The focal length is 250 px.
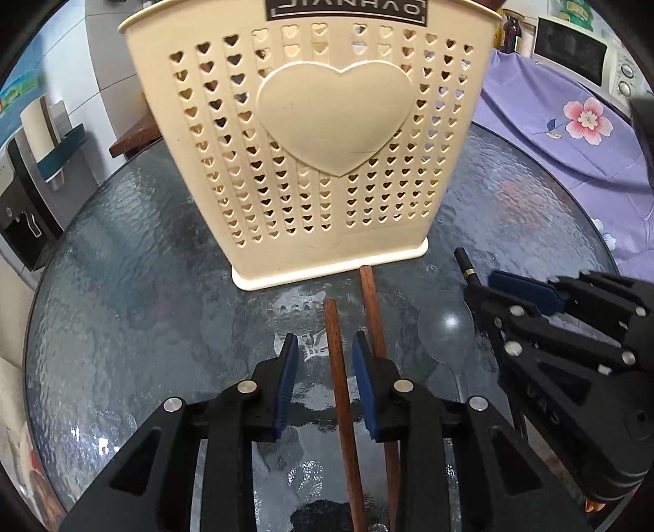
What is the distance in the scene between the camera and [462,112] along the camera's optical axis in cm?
8.0

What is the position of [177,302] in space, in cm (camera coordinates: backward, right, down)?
(-14.9, -10.2, 1.8)

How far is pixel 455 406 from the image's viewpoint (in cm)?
6.8

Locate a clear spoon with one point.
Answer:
(446,332)

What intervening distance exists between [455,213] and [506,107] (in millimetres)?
590

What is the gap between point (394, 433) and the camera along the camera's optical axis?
63mm

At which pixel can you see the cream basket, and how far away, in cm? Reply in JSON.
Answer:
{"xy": [323, 164], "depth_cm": 9.3}

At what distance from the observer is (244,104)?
0.07m

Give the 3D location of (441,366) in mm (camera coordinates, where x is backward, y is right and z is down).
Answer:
(-121, 63, 50)

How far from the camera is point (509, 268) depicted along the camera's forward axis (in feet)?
0.51

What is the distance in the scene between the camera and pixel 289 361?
0.10m

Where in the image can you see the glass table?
[135, 254]

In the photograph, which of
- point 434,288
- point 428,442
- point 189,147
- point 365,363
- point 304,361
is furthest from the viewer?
point 434,288

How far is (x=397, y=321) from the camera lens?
0.14 meters

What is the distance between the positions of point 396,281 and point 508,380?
99 millimetres

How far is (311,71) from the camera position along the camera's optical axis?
60 mm

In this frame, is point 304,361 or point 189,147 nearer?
point 189,147

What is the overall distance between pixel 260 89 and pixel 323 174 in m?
0.04

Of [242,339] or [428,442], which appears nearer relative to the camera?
[428,442]

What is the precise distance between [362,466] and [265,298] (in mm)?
109
